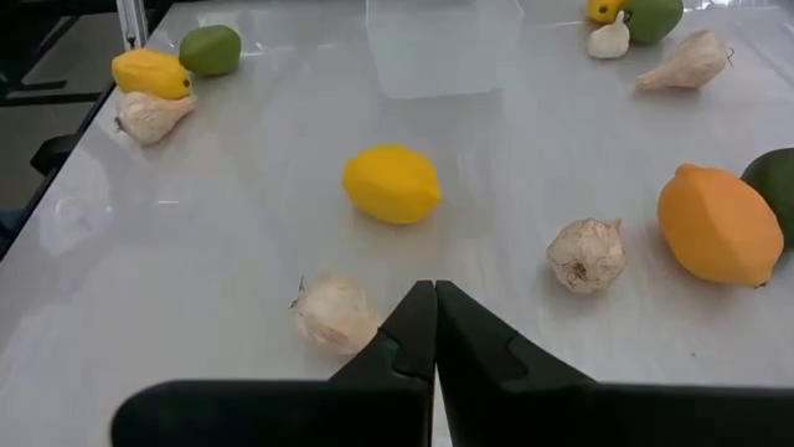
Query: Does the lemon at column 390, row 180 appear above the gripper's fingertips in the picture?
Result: Yes.
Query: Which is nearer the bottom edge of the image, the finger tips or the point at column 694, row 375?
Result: The point at column 694, row 375 is closer to the bottom edge than the finger tips.
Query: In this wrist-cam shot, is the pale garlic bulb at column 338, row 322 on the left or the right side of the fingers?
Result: Hmm, left.
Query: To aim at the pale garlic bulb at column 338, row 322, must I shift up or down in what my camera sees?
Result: Down, toward the pale garlic bulb at column 338, row 322.
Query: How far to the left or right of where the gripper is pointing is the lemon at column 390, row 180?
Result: Roughly 17 mm to the left.
